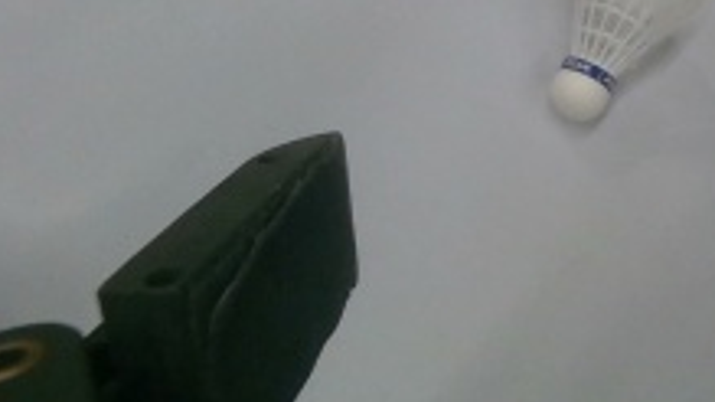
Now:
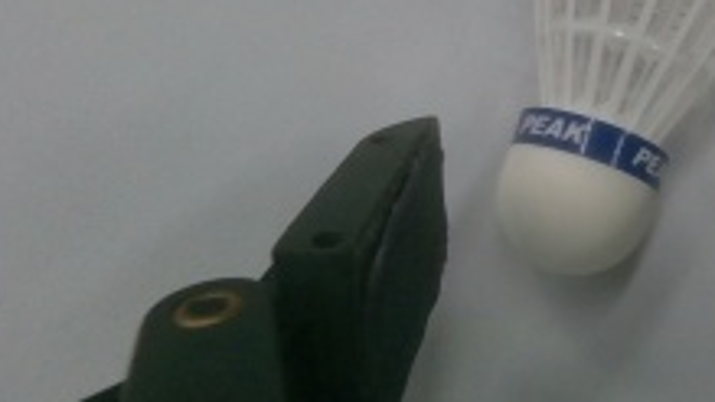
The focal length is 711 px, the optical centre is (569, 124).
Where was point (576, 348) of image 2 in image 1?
[572, 150]
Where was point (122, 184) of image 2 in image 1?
[409, 64]
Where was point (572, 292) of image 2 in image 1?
[572, 131]
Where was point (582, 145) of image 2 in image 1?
[587, 72]
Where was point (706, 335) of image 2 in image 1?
[621, 155]
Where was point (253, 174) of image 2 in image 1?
[456, 68]
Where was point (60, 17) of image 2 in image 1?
out of view
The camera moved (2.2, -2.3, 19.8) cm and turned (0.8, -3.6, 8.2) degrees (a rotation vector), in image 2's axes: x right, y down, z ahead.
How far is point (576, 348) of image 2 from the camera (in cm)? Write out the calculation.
Same point in image 1: (572, 150)
Lens distortion: small
Without the rotation = (572, 150) rotated by (-0.8, 3.6, -8.2) degrees = (621, 156)
Shift in y = 156 - 348 = -192 px
Pixels from centre = 156 - 124 = 32 px
Depth = (focal length × move down - pixels from centre × move ahead) / shift = (711 × (-2.3) - 32 × 19.8) / (-192) = (-1635.3 - 633.6) / (-192) = -2268.9 / (-192) = 11.8 cm
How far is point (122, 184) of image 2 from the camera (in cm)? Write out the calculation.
Same point in image 1: (409, 64)
Lens distortion: small
Without the rotation = (409, 64) rotated by (-0.8, 3.6, -8.2) degrees = (449, 95)
Shift in x = 449 - 122 = 327 px
Pixels from centre = 449 - 569 = -120 px
Depth = (focal length × move right - pixels from centre × move ahead) / shift = (711 × 2.2 - (-120) × 19.8) / 327 = (1564.2 - (-2376)) / 327 = 3940.2 / 327 = 12.0 cm
